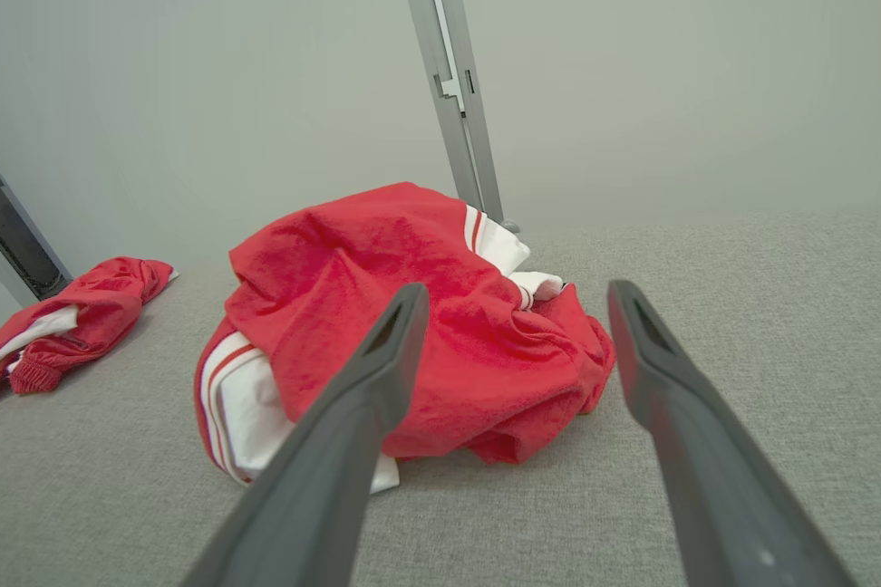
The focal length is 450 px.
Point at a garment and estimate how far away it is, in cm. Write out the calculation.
Pixel: (72, 327)
Opposite edges: (29, 306), (73, 368)
Apparent size = sqrt((73 - 29)^2 + (368 - 306)^2) = 76 px
Physical size: about 6.5 cm
Distance from the camera = focal length * physical size / apparent size = 450 * 6.5 / 76 = 38.5 cm
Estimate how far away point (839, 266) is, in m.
0.324
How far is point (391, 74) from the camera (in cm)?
71.0
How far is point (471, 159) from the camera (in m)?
0.764
